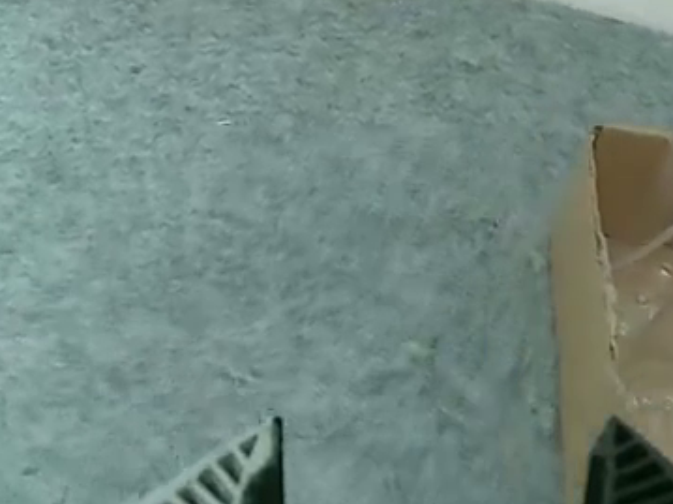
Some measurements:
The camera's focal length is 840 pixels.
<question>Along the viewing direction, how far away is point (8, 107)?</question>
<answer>309 mm</answer>
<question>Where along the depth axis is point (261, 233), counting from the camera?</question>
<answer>283 mm</answer>
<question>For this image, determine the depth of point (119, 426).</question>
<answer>238 mm</answer>
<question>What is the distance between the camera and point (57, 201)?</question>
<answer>284 mm</answer>
